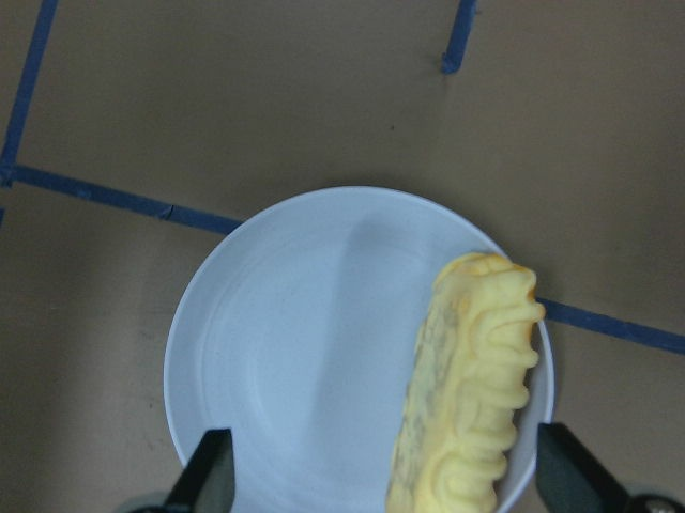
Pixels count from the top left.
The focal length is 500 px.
side shift to align with the plate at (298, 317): Left 0.038m
depth reading for the plate: 0.279m
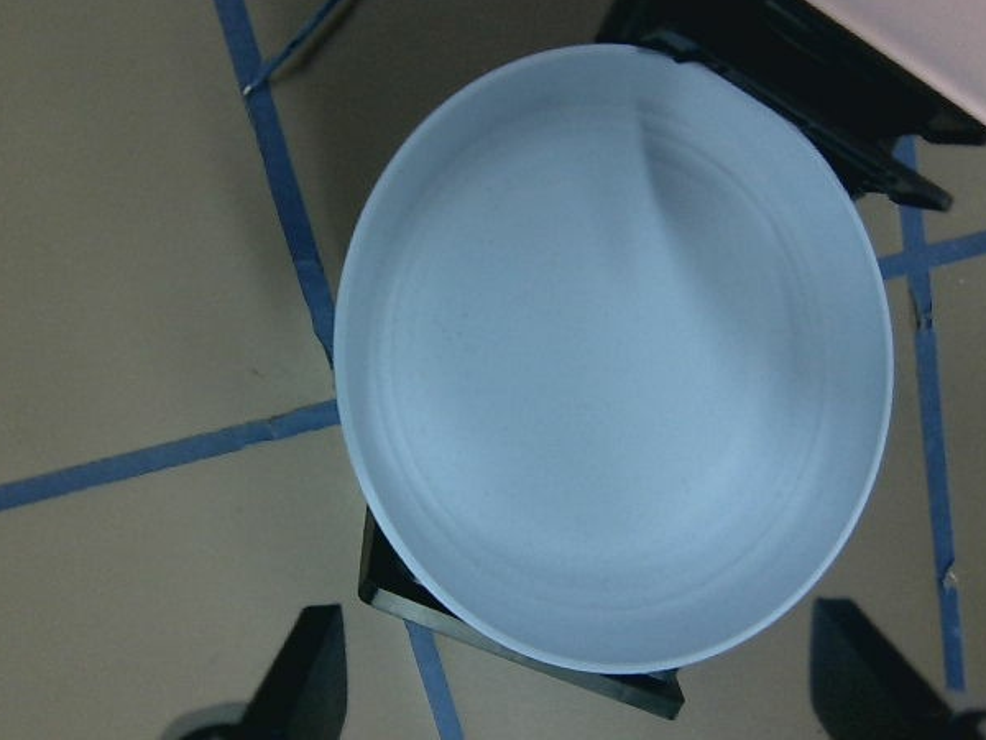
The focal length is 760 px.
side shift to align with the plate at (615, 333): Right 0.024m
depth reading for the plate: 0.277m
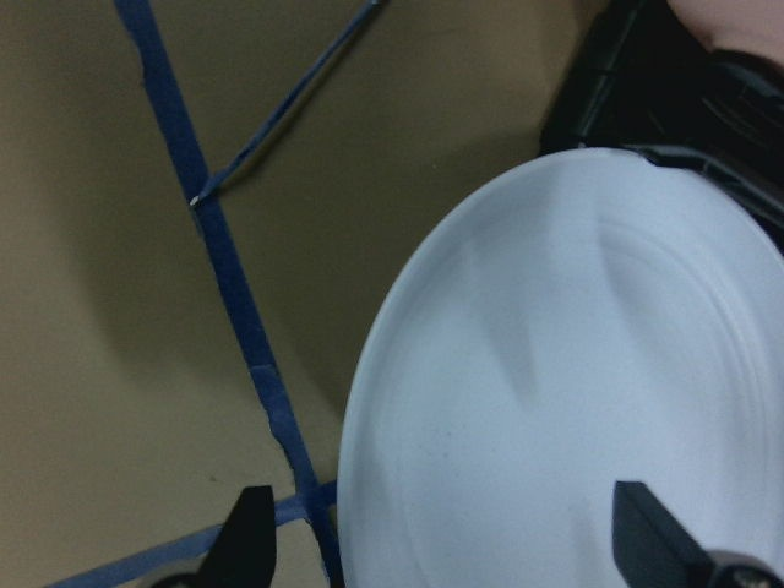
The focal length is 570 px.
side shift to align with the plate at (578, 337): Right 0.055m
depth reading for the plate: 0.211m
